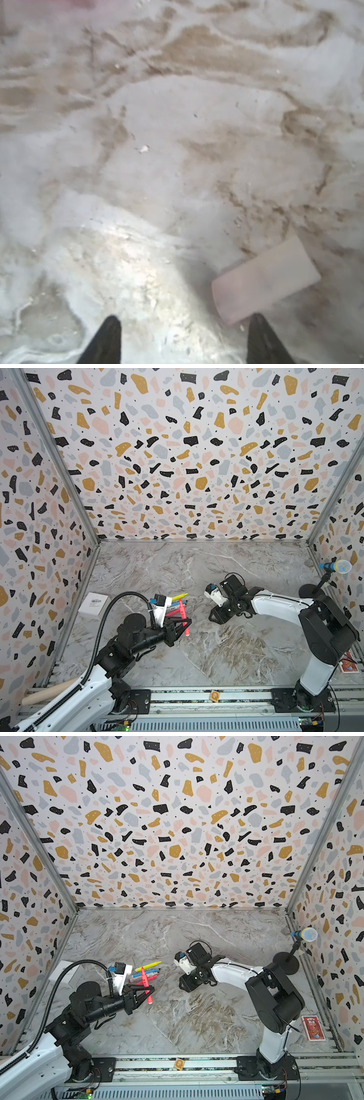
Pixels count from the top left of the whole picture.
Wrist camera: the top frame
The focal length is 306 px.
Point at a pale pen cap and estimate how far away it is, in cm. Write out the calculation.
Position in the image: (265, 281)
Edges: (216, 309), (308, 254)
Apparent size = sqrt((308 - 216)**2 + (309 - 254)**2) = 107 px
Actual size ~ 4.0 cm
Depth = focal length * actual size / apparent size = 306 * 4.0 / 107 = 11.4 cm
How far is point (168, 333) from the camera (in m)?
0.125
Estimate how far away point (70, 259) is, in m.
0.138
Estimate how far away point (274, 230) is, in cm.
11.4
